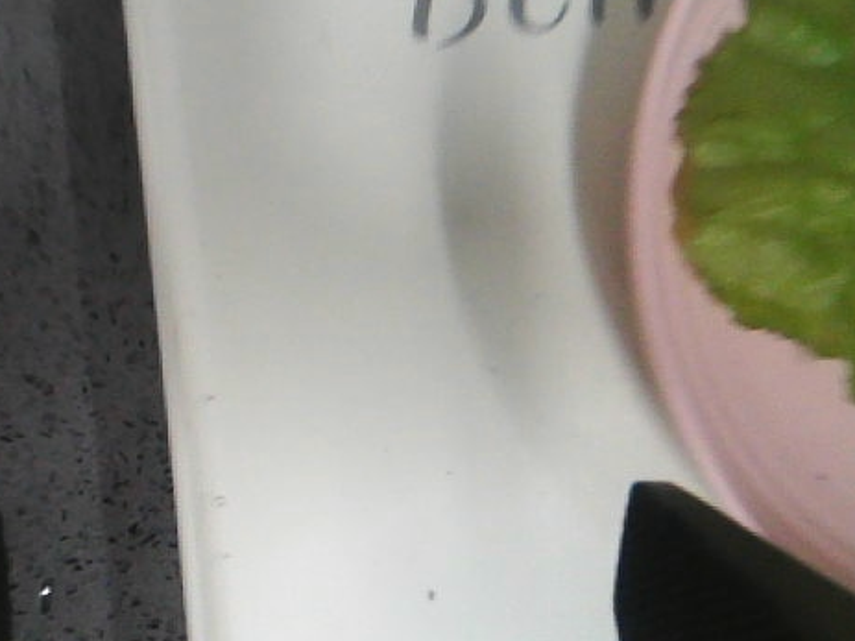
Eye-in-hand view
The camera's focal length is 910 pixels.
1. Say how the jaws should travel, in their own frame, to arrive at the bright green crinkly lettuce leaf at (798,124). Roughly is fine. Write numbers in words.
Right: ten centimetres, then up: four centimetres, then forward: nine centimetres.
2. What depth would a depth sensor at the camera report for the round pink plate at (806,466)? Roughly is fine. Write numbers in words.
Twenty centimetres.
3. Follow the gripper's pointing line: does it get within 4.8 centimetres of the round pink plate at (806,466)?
No.
